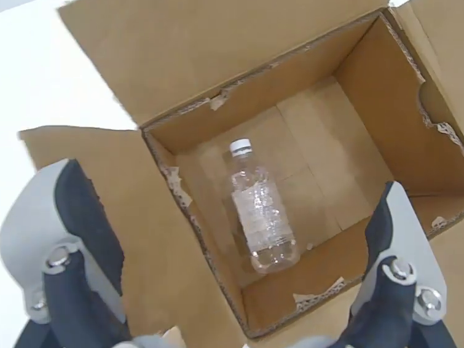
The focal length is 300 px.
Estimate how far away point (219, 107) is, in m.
0.338
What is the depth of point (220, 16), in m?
0.246
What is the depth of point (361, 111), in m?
0.446
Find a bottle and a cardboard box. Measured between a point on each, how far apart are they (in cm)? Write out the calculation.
Bottle: at (256, 199), depth ≈ 39.4 cm
Cardboard box: at (267, 34), depth ≈ 27.6 cm
Offset in the image plane ≈ 16.8 cm
Depth offset = 39.4 - 27.6 = 11.8 cm
Distance = √(offset in the image plane² + depth offset²) = √(16.8² + 11.8²) = 20.5 cm
